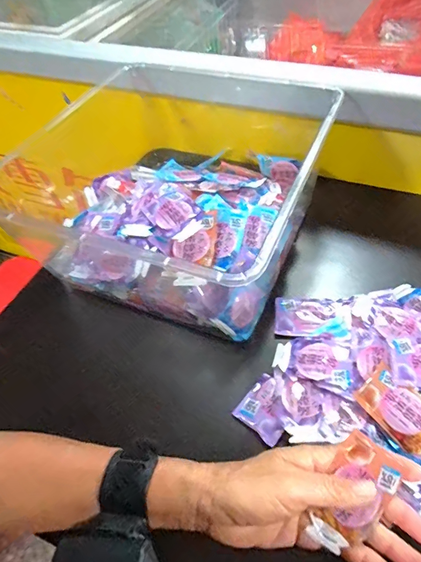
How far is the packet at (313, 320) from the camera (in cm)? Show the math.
Opposite edges: (274, 318), (351, 320)
Actual size ≈ 8.1 cm
Size in pixels = sqrt((351 - 274)^2 + (320 - 318)^2) = 77 px
Focal length ≈ 380 px
Distance = focal length * actual size / size in pixels = 380 * 8.1 / 77 = 40.0 cm
